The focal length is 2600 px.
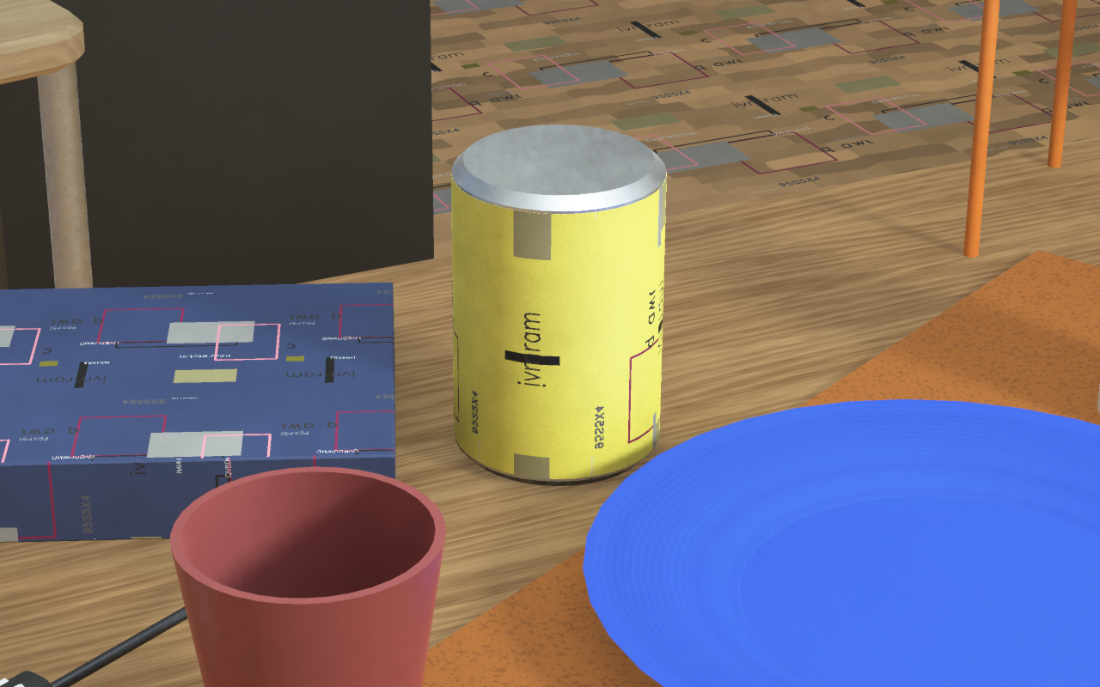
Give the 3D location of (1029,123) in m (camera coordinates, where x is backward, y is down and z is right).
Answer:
(-2.983, -0.253, 0.549)

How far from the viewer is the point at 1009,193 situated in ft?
3.793

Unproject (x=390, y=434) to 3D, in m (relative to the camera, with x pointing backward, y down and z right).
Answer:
(-0.880, 0.031, -0.054)

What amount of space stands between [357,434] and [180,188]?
4.994ft

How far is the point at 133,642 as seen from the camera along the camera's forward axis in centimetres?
79.7

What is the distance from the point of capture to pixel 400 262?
2500mm

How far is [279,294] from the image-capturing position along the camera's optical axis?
98.1cm

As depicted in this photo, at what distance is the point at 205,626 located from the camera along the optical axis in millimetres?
706

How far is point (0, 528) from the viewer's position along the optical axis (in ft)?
2.855

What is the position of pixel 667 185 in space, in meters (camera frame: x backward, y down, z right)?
(-2.808, -0.171, 0.127)

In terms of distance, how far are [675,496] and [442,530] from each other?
0.549 ft

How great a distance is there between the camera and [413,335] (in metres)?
1.021

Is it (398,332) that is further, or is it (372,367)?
(398,332)

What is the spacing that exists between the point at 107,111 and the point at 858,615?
1590 millimetres

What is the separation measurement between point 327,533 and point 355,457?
0.361 feet

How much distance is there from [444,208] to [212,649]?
2.050 m

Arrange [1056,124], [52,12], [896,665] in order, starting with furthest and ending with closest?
[52,12] > [1056,124] > [896,665]

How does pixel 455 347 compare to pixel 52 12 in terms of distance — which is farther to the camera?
pixel 52 12

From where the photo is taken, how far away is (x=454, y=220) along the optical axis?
893 mm

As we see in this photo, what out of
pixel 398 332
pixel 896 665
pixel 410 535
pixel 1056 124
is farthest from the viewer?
pixel 1056 124

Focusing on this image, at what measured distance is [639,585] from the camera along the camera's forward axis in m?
0.821

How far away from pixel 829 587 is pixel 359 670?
0.639ft
